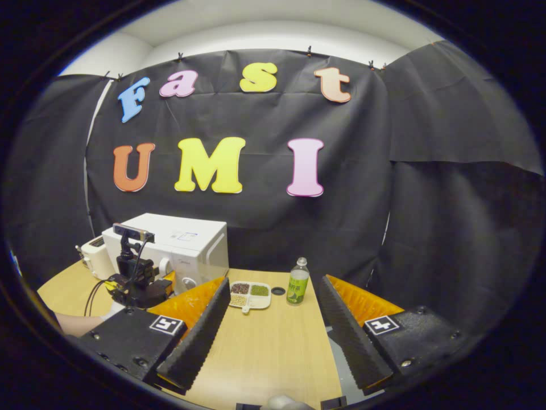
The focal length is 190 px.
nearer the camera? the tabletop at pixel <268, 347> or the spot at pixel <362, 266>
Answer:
the tabletop at pixel <268, 347>
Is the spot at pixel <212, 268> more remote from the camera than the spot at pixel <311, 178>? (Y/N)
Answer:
N
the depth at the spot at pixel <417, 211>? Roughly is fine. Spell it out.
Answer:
sixty-one centimetres
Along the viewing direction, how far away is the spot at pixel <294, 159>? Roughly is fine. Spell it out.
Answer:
eighty-one centimetres
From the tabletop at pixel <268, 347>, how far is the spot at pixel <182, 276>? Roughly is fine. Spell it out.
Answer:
thirty-four centimetres
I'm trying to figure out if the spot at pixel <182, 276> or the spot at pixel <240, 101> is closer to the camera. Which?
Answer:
the spot at pixel <182, 276>
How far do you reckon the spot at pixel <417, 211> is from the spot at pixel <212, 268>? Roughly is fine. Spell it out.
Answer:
eighty-six centimetres
